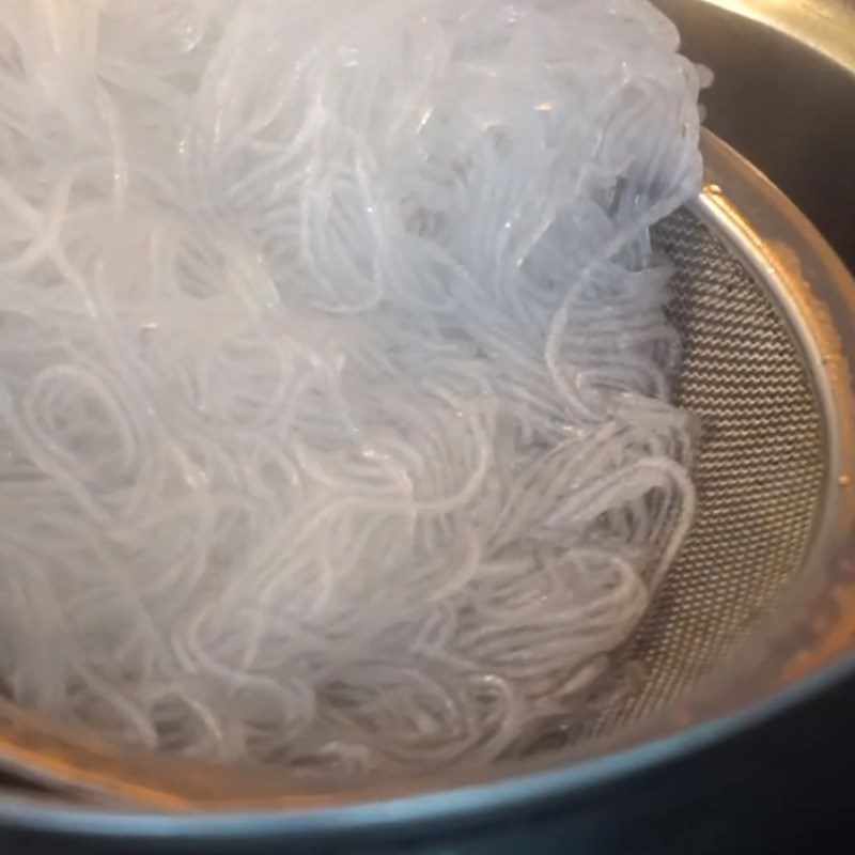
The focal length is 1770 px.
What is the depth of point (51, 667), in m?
0.363
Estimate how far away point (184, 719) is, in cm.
36.4
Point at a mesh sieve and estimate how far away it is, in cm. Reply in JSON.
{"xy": [730, 466], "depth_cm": 40.7}
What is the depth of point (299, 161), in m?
0.400
